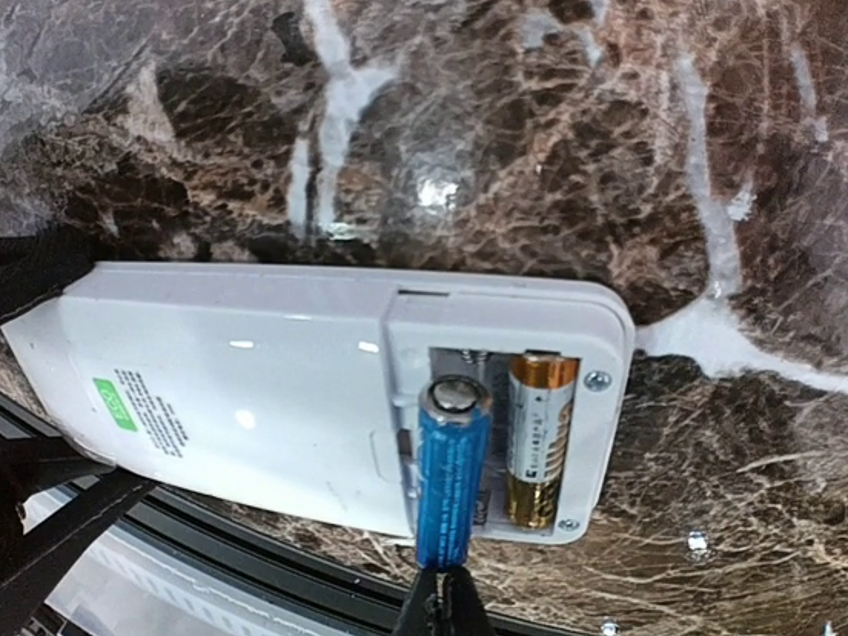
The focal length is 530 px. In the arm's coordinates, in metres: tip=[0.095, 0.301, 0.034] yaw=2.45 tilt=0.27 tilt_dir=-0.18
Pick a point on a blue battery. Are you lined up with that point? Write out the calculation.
Blue battery: pixel (457, 403)
Where the gripper would land: (467, 496)
Offset right in the picture ≈ 0.001 m
Offset up in the picture ≈ 0.045 m
Picture right, in the arm's axes = (cos(yaw), sin(yaw)) = (cos(2.45), sin(2.45)) = (-0.770, 0.638)
Picture up, in the arm's axes = (-sin(yaw), cos(yaw)) = (-0.638, -0.770)
Move = offset right × picture right + offset up × picture up = 0.001 × (-0.770, 0.638) + 0.045 × (-0.638, -0.770) = (-0.029, -0.034) m
Goal = tip + move = (0.095, 0.301) + (-0.029, -0.034) = (0.066, 0.267) m
Distance to move = √((-0.029)² + (-0.034)²) = 0.045 m
Lined up (within 0.02 m)? 0.045 ≥ 0.02, so no
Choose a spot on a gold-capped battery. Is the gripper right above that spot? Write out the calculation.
Gold-capped battery: pixel (541, 380)
Where the gripper would land: (467, 496)
Offset right in the picture ≈ 0.012 m
Offset up in the picture ≈ 0.046 m
Picture right, in the arm's axes = (cos(yaw), sin(yaw)) = (cos(2.45), sin(2.45)) = (-0.770, 0.638)
Picture up, in the arm's axes = (-sin(yaw), cos(yaw)) = (-0.638, -0.770)
Move = offset right × picture right + offset up × picture up = 0.012 × (-0.770, 0.638) + 0.046 × (-0.638, -0.770) = (-0.039, -0.028) m
Goal = tip + move = (0.095, 0.301) + (-0.039, -0.028) = (0.056, 0.273) m
Distance to move = √((-0.039)² + (-0.028)²) = 0.048 m
Lined up (within 0.02 m)? 0.048 ≥ 0.02, so no
